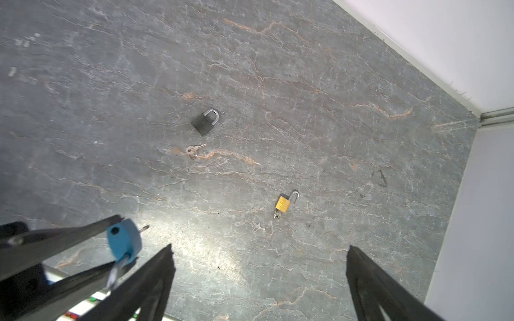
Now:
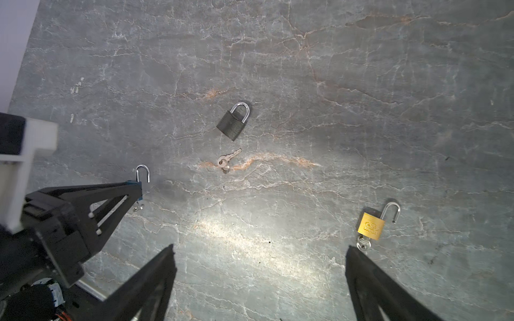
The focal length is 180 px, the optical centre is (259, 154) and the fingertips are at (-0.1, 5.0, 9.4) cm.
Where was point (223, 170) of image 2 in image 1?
[190, 157]
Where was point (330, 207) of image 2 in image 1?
[261, 192]
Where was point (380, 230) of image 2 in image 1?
[287, 207]
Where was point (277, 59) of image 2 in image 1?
[243, 87]
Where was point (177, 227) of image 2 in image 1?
[138, 199]
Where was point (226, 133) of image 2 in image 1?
[198, 129]
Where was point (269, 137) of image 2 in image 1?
[230, 139]
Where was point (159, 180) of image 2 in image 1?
[125, 156]
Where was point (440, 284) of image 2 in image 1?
[311, 238]
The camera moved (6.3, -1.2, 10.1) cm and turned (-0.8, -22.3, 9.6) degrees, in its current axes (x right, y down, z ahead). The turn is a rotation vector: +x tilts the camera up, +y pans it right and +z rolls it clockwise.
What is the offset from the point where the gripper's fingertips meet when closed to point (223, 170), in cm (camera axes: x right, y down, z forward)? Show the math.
Same point in image 1: (190, 157)
Lens distortion: small
With the camera's turn undone = (190, 157) rotated by (0.8, 22.3, -9.6) degrees = (264, 159)
Disparity in x = 264 − 223 = 41 px
Pixels from centre = 264 − 259 = 5 px
Depth = (focal length × move right − pixels from centre × move ahead) / disparity = (180 × 6.3 − 5 × 10.1) / 41 = (1134 − 50.5) / 41 = 1083.5 / 41 = 26.4 cm
Right of the camera ≈ -5.2 cm
Down from the camera ≈ 2.2 cm
From the fingertips = (right, down, depth) − fingertips = (-5.2, 2.2, 26.4) − (-0.1, 5.0, 9.4) = (-5.1, -2.8, 17.0) cm
Between the fingers? no
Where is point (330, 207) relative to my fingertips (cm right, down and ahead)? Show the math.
Same point in image 1: (261, 192)
Lens distortion: small, but non-square pixels can throw off triangulation
Depth ≈ 23.4 cm
Right of the camera ≈ 9.1 cm
Down from the camera ≈ 6.5 cm
From the fingertips = (right, down, depth) − fingertips = (9.1, 6.5, 23.4) − (-0.1, 5.0, 9.4) = (9.2, 1.5, 14.0) cm
Between the fingers? no
